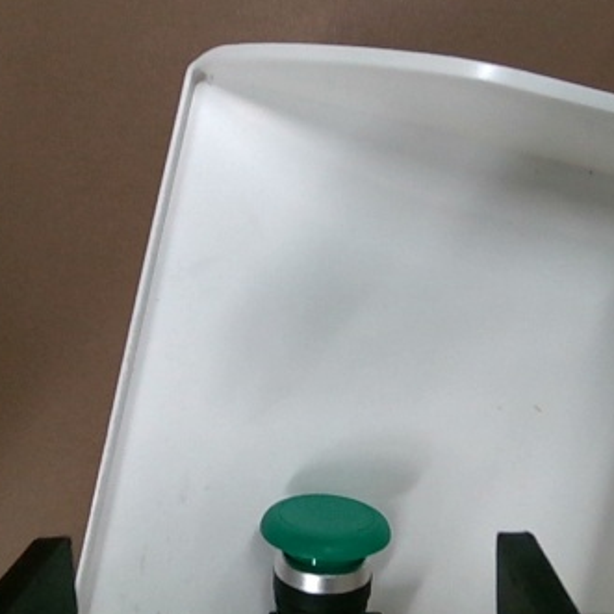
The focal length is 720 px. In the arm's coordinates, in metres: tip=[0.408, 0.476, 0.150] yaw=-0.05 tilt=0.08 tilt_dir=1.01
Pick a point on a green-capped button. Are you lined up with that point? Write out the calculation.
Green-capped button: pixel (325, 533)
Spot straight below the gripper: (289, 464)
Gap right in the image: about 0.011 m
Gap up in the image: about -0.010 m
Image right, in the arm's axes = (cos(yaw), sin(yaw)) = (cos(-0.05), sin(-0.05)) = (0.999, -0.050)
Image up, in the arm's axes = (-sin(yaw), cos(yaw)) = (0.050, 0.999)
Move = gap right * image right + gap up * image up = 0.011 * (0.999, -0.050) + (-0.010) * (0.050, 0.999) = (0.010, -0.011) m
New position = tip + move = (0.408, 0.476) + (0.010, -0.011) = (0.418, 0.465) m
Distance to move = sqrt(0.010^2 + (-0.011)^2) = 0.015 m
Lined up (within 0.02 m)? 0.015 < 0.02, so yes
